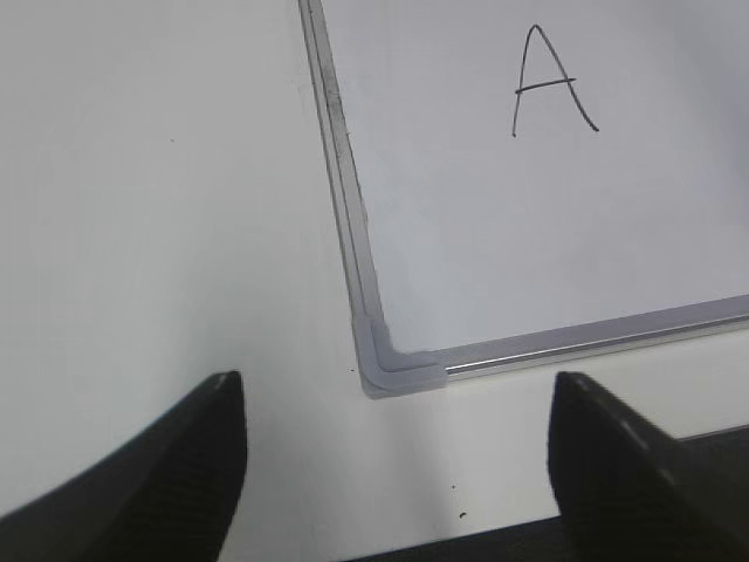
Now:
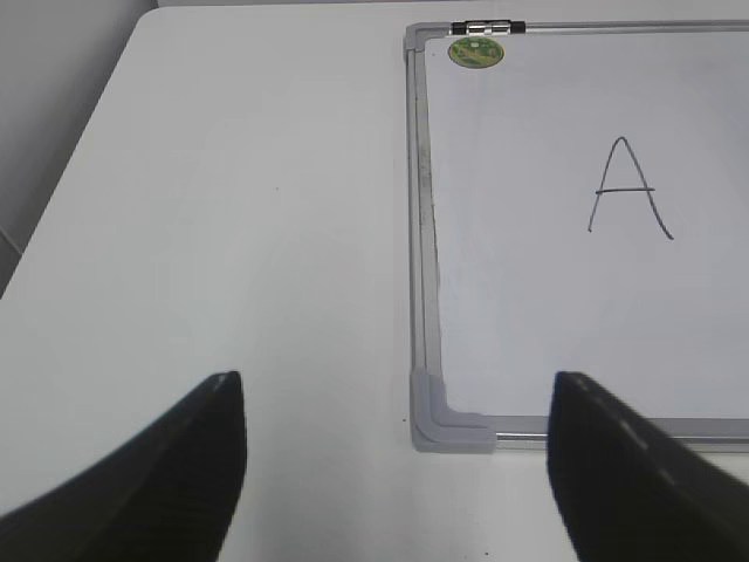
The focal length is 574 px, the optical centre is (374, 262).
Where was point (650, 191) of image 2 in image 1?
[570, 82]
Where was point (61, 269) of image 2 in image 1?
out of view
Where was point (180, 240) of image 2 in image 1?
[74, 218]
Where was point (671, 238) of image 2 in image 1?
[596, 130]
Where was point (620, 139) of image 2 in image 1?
[534, 28]
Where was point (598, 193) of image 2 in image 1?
[518, 93]
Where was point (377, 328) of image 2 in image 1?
[309, 279]
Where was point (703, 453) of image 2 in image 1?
[648, 347]
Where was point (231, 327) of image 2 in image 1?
[150, 306]
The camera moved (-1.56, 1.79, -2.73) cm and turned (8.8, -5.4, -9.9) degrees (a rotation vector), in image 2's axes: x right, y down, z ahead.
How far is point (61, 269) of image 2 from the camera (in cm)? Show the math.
Same point in image 1: out of view, so can't triangulate
Depth ≈ 43.3 cm
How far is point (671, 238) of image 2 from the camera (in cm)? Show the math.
Same point in image 1: (596, 130)
Lens distortion: small
Without the rotation = (596, 130) rotated by (-8.8, 5.4, 9.9) degrees = (668, 262)
Shift in y = 262 - 238 = 24 px
Pixels from centre = 262 - 262 = 0 px
Depth = (focal length * move down - pixels from centre * move ahead) / shift = (574 * 1.79 - 0 * (-2.73)) / 24 = (1027.46 - 0) / 24 = 1027.46 / 24 = 42.8 cm
